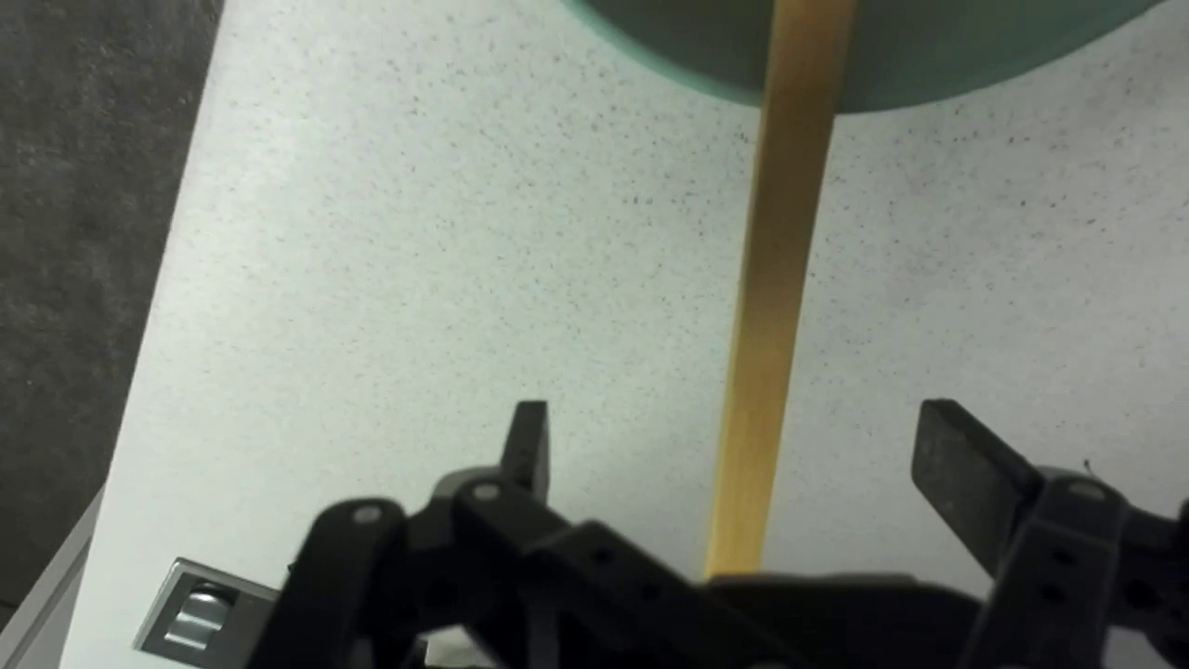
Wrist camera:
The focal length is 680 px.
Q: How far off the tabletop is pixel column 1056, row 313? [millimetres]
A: 0 mm.
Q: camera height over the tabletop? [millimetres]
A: 248 mm.
